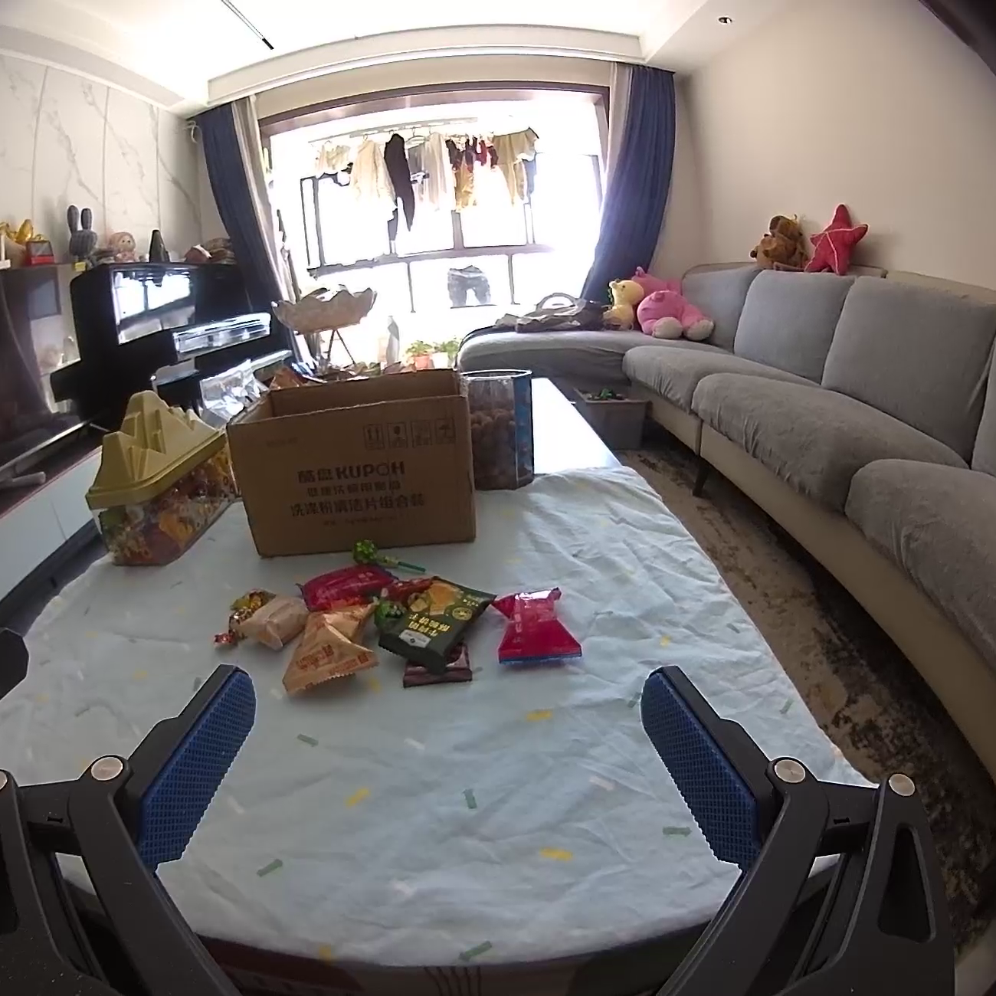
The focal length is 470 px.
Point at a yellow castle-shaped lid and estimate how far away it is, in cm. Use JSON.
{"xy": [148, 452], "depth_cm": 46.0}
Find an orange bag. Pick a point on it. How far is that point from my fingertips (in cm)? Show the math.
Where the fingertips would meet: at (452, 658), depth ≈ 12.9 cm
Orange bag: at (327, 652), depth ≈ 30.0 cm
Ahead = object depth - fingertip depth = 30.0 - 12.9 = 17.1 cm
Right of the fingertips ≈ -8.1 cm
Down from the fingertips ≈ 4.6 cm
Straight-line distance = √(ahead² + right² + down²) = √(17.1² + (-8.1)² + 4.6²) = 19.5 cm
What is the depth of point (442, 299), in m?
4.122
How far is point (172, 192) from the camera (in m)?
2.000
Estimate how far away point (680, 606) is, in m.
0.346
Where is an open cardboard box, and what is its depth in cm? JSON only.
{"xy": [358, 479], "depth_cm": 43.5}
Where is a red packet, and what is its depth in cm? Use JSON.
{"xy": [534, 625], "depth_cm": 31.6}
